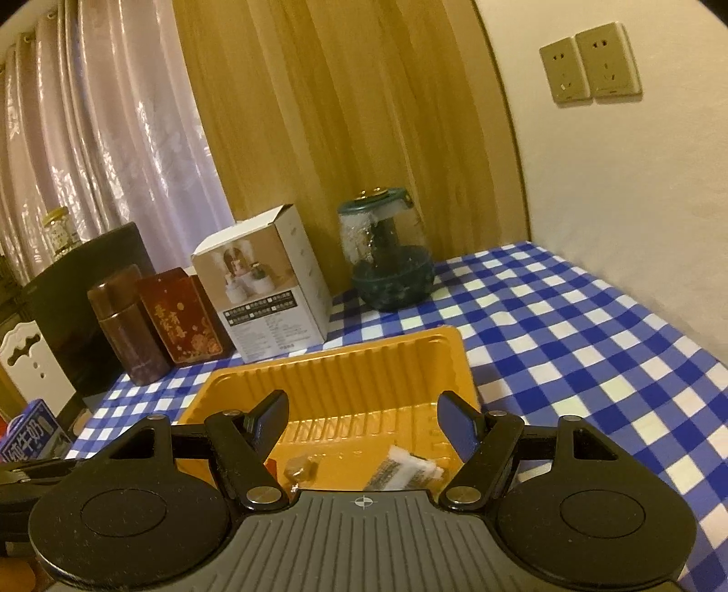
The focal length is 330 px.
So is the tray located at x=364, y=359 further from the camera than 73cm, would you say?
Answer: No
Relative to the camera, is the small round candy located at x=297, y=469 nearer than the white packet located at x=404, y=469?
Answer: No
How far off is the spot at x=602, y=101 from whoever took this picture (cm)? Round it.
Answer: About 27cm
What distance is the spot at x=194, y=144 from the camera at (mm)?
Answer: About 1181mm
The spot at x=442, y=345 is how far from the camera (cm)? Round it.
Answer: About 29cm
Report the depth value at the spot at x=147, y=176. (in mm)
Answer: About 1211mm
